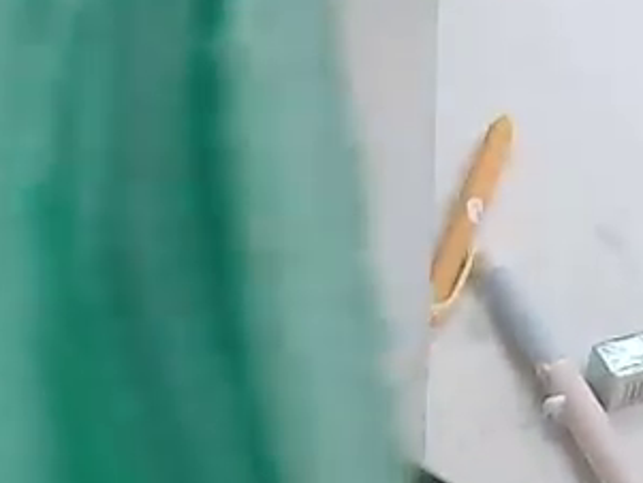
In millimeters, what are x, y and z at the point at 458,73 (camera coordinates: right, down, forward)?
(66, -81, 465)

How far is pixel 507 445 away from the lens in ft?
0.976

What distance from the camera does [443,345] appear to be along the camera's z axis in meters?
0.331

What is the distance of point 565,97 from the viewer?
0.450 meters

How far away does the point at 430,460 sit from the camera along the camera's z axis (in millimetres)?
294

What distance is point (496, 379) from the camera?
1.045 ft

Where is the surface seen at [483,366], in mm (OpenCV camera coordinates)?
(55, 42, 323)

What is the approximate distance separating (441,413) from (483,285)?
6.2 centimetres

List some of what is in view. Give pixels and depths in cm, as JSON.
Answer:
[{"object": "yellow pen", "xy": [468, 219], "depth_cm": 37.3}]

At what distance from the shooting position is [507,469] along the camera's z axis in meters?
0.290

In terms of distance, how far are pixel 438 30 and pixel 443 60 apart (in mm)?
30

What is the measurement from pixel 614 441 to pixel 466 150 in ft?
0.551

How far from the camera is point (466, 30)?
49.8cm

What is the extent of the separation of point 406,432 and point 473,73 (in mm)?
225

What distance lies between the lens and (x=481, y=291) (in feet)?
1.151
